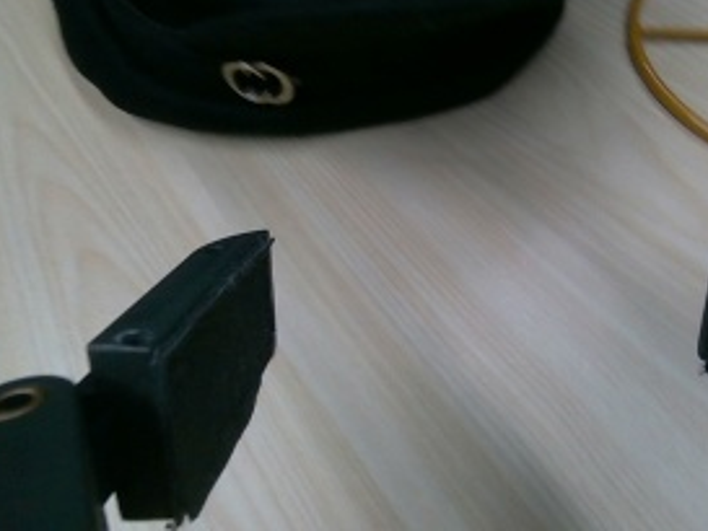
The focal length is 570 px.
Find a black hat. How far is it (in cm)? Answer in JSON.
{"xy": [260, 19], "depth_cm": 18.0}
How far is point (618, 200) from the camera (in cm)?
19.5
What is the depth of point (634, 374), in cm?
16.2
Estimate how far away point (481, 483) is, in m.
0.148
